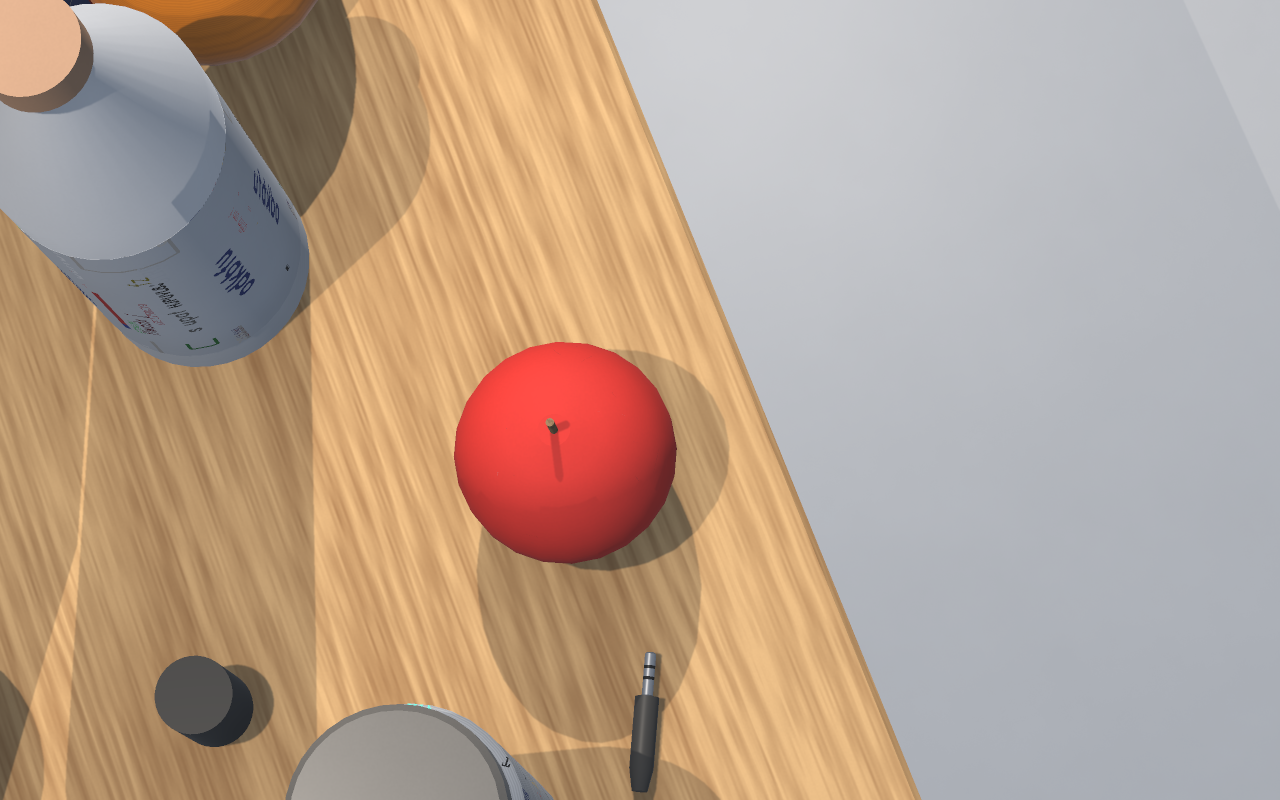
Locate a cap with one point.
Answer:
(203, 701)

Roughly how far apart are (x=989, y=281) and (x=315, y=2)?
91.2 centimetres

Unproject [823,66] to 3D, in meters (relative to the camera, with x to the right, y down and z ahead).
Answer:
(0.110, -0.200, 1.935)

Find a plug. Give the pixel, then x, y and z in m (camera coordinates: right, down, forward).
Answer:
(644, 730), at (0.001, 0.102, 0.993)

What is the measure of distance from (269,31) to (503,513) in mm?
177

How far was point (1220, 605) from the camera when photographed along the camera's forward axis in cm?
183.9

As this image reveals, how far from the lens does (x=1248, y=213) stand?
1890 millimetres

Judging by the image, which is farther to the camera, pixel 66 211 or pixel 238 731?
pixel 238 731

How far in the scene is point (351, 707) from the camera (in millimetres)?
1010

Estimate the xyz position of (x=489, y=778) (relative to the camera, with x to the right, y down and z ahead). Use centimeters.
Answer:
(-4.0, 10.1, 85.6)

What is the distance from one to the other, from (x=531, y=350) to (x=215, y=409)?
0.12m

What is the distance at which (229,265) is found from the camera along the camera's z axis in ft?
3.17

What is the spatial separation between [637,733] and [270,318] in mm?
177

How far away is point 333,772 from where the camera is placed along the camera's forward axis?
0.86 metres

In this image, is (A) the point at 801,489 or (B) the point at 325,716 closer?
(B) the point at 325,716

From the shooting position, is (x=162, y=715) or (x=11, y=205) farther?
(x=162, y=715)

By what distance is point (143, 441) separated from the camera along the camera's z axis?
3.400 ft

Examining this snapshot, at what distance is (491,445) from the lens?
96.6 centimetres

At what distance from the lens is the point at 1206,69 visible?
1913 mm
